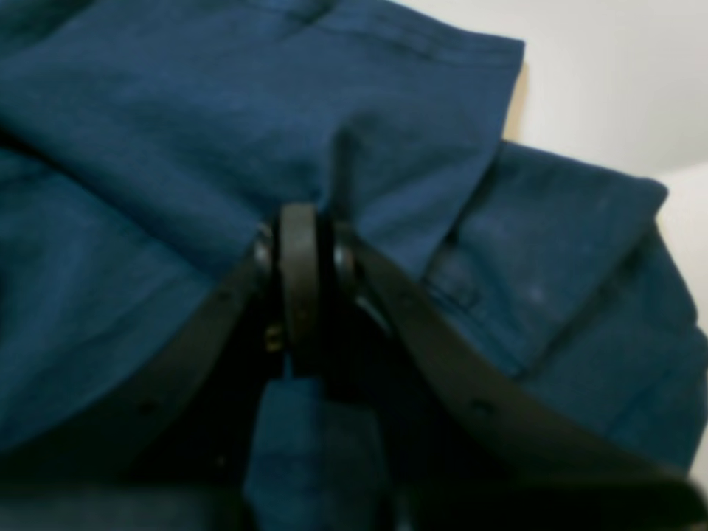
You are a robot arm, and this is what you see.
Between the surface at (x=45, y=149) and the surface at (x=546, y=134), the lens is nearest to the surface at (x=45, y=149).
In this image, the depth of the surface at (x=21, y=38) is roughly 110 millimeters.
Along the camera's viewing axis, the surface at (x=205, y=56) is 119 millimeters out.
Measured from the camera, the surface at (x=622, y=25) is 153 millimeters away.
By my estimate, the surface at (x=35, y=228) is 110 millimeters from the camera.
From where the picture was taken, the surface at (x=77, y=360) is about 105 millimeters away.
The actual distance between the surface at (x=35, y=228) and the surface at (x=45, y=149) is close to 23 millimeters.
The straight-line distance between the surface at (x=622, y=25) and the surface at (x=546, y=134) is 53 millimeters.
